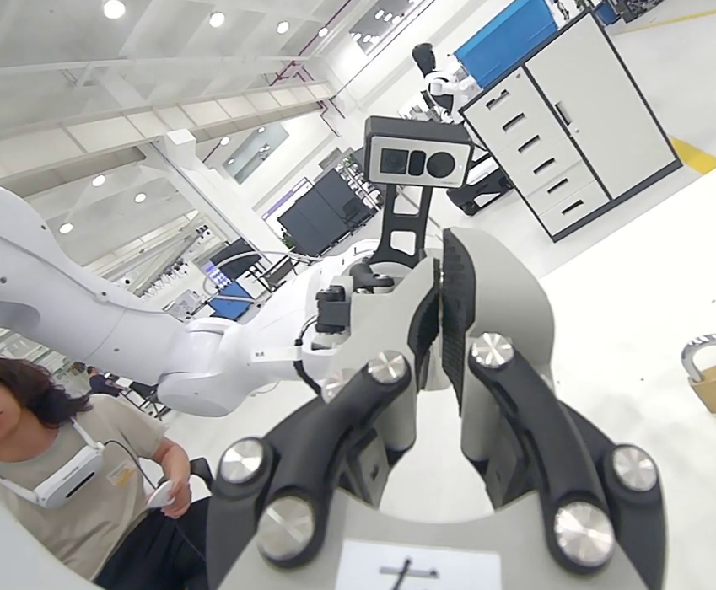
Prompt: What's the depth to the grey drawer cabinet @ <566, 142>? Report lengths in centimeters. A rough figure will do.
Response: 144 centimeters

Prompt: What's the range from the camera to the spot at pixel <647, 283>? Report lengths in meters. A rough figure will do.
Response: 0.37 meters

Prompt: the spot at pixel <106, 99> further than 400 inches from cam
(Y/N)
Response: N

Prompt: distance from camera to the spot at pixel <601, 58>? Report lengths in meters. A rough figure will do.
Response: 1.28 meters

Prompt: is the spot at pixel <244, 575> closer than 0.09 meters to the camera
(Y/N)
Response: Y

